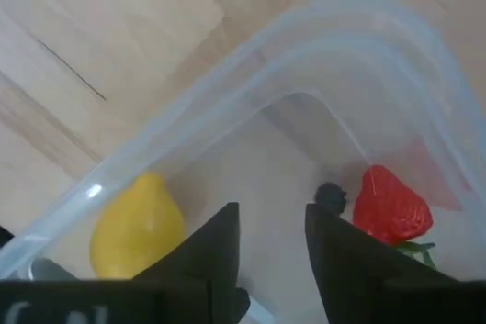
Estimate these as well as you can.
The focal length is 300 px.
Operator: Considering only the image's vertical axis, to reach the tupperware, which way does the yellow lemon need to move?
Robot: Up
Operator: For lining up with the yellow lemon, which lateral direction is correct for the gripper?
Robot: Left
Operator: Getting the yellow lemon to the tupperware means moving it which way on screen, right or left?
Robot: Right
